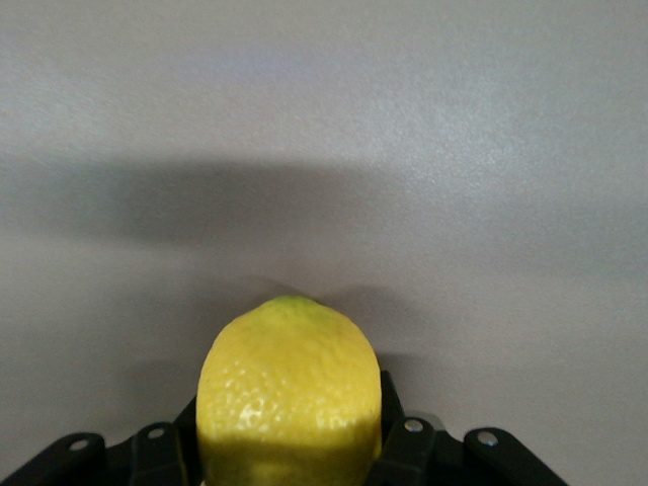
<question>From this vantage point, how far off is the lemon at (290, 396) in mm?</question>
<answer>101</answer>
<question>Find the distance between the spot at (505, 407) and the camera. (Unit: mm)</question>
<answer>163</answer>
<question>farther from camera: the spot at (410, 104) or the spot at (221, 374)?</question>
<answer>spot at (410, 104)</answer>
